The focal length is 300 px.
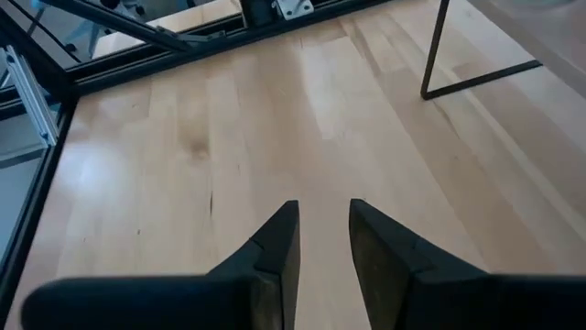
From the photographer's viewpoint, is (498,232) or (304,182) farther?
(304,182)

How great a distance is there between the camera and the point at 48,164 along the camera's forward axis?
42.8 cm

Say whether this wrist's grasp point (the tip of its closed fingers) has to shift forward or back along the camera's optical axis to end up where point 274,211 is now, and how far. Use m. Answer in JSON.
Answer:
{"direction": "forward", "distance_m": 0.212}

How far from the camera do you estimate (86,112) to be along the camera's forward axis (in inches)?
19.44

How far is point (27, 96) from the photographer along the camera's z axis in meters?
0.45

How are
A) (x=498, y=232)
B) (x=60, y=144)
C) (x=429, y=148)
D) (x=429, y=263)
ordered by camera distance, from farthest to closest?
(x=60, y=144)
(x=429, y=148)
(x=498, y=232)
(x=429, y=263)

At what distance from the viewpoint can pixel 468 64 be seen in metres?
0.39

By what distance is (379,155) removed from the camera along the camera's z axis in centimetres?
33.6

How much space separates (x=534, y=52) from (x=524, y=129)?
16.1 cm

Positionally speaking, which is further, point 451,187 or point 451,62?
point 451,62

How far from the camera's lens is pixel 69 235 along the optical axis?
1.168ft

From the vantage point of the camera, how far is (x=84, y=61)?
534 millimetres

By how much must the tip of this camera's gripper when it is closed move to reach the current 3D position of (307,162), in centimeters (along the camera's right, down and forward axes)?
(0.6, -2.3, 24.0)

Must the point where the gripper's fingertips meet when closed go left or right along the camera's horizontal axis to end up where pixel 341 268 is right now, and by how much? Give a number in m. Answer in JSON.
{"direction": "right", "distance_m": 0.034}

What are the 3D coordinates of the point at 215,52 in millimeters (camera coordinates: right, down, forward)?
(-133, -197, 512)

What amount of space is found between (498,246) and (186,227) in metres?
0.31

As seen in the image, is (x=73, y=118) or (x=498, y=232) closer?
(x=498, y=232)

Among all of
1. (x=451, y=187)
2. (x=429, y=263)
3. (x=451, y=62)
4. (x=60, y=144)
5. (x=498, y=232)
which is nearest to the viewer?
(x=429, y=263)

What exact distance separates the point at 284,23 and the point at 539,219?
44.3 centimetres

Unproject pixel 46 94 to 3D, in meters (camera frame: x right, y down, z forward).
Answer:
(-0.410, -0.119, 0.488)

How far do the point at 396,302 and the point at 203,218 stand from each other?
0.967ft

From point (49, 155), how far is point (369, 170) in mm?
463

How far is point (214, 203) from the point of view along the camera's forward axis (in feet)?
1.12

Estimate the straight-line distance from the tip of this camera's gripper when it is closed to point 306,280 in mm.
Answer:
187

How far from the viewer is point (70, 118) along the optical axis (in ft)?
1.62

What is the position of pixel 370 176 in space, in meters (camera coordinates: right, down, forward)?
(0.085, 0.011, 0.323)

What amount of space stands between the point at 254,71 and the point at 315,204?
25.8 cm
